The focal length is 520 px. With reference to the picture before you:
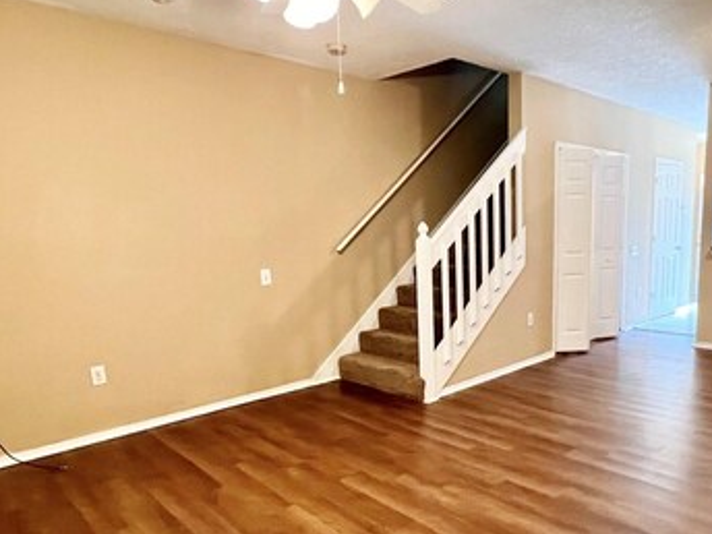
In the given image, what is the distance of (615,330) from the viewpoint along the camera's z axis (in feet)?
17.7

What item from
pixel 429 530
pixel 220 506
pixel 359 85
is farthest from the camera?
pixel 359 85

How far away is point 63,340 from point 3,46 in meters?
1.59

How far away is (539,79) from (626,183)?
1.77 metres

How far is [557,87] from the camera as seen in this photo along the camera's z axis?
461 cm

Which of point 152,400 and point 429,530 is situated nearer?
point 429,530

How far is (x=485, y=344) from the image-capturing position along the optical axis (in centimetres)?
413

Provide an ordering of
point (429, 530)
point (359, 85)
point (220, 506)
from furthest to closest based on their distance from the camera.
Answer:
point (359, 85) > point (220, 506) > point (429, 530)

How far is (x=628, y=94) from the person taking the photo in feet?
16.2

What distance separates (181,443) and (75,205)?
152 cm

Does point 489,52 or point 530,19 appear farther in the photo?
point 489,52

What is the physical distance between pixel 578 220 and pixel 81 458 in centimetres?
430

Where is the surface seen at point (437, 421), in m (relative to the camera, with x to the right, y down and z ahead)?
(0.56, 1.02, 3.31)

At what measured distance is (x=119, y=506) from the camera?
2.56 meters

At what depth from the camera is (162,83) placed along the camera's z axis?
142 inches

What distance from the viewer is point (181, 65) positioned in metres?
3.67

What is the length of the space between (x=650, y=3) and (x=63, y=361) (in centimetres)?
394

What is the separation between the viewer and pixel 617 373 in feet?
13.3

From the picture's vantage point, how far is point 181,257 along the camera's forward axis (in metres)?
3.70

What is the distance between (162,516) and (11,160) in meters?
2.07

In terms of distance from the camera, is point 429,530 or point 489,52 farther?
point 489,52

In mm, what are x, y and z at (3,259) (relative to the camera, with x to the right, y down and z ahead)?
(-1853, -12, 3134)

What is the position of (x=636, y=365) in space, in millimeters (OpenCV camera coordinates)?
(2505, 880, 4265)
